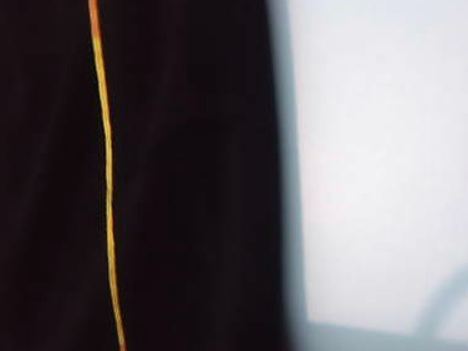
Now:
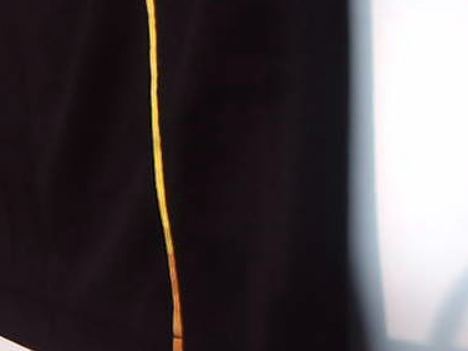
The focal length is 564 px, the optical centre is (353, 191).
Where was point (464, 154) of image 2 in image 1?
[377, 257]
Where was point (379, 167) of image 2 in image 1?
[307, 265]
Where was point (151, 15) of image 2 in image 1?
[107, 132]
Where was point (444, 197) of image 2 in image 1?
[362, 291]
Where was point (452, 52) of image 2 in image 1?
[363, 175]
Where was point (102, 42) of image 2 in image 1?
[61, 152]
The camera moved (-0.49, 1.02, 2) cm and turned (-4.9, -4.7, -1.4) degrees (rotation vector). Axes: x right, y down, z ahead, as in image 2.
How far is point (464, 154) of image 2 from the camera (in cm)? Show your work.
Same point in image 1: (377, 257)
Lens distortion: small
Corrected for the turn = (377, 257) rotated by (4.9, 4.7, 1.4) degrees = (422, 210)
Disparity in y = 210 - 154 = 56 px
Pixels from centre = 210 - 191 = 19 px
Depth = (focal length * move down - pixels from centre * move ahead) / disparity = (564 * 1.02 - 19 * 2) / 56 = (575.28 - 38) / 56 = 537.28 / 56 = 9.6 cm
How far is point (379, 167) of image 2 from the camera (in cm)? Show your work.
Same point in image 1: (307, 265)
Lens distortion: small
Corrected for the turn = (307, 265) rotated by (4.9, 4.7, 1.4) degrees = (352, 216)
Disparity in y = 216 - 167 = 49 px
Pixels from centre = 216 - 191 = 25 px
Depth = (focal length * move down - pixels from centre * move ahead) / disparity = (564 * 1.02 - 25 * 2) / 49 = (575.28 - 50) / 49 = 525.28 / 49 = 10.7 cm
